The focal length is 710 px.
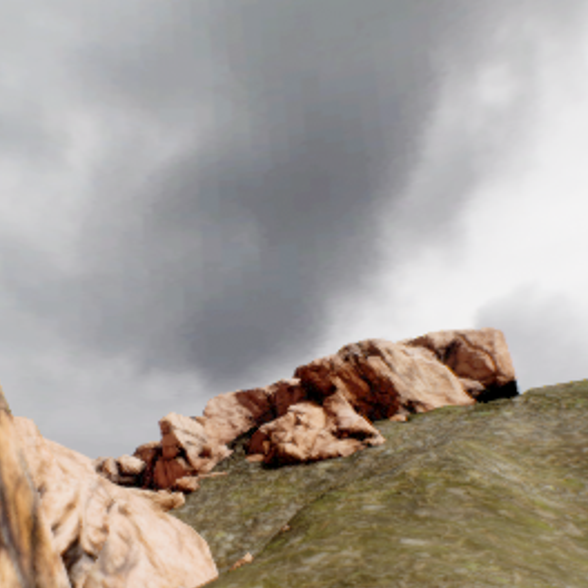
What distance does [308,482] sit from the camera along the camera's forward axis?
63754 millimetres

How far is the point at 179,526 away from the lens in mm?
31971

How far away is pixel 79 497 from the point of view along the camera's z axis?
22.5m

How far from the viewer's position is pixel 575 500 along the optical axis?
123 feet

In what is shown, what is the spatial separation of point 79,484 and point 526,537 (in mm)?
18414

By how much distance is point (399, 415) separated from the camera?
78561 millimetres

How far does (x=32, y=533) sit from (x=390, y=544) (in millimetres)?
21497

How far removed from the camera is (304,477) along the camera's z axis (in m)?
65.4

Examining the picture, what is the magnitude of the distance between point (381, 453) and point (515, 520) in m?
35.9

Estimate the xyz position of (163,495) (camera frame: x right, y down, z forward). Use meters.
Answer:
(-12.79, 20.12, 66.77)

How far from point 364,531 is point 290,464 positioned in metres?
43.0

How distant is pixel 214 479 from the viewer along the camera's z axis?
233 feet

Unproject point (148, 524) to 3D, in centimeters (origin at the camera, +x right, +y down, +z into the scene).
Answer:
(-623, 999, 2884)

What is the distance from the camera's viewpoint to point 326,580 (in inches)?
889

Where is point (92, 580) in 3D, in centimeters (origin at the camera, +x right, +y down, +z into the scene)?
(-719, 1030, 2361)

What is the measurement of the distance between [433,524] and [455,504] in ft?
13.8

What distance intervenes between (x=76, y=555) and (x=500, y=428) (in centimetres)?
5145

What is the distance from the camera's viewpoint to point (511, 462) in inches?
1884
